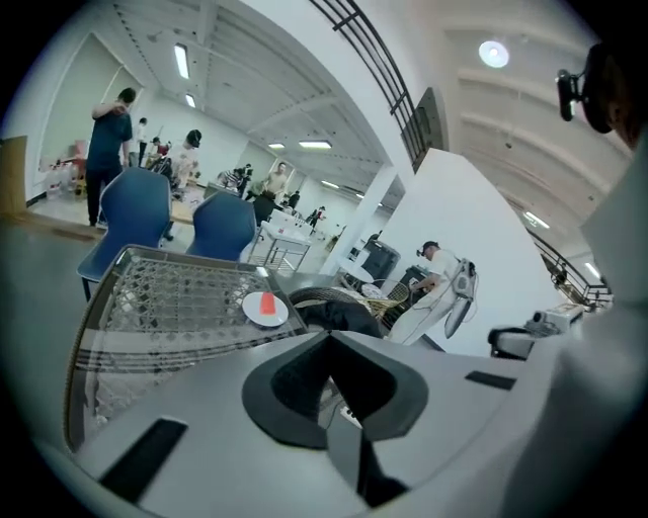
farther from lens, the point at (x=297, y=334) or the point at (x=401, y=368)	The point at (x=297, y=334).
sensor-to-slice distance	47 centimeters.
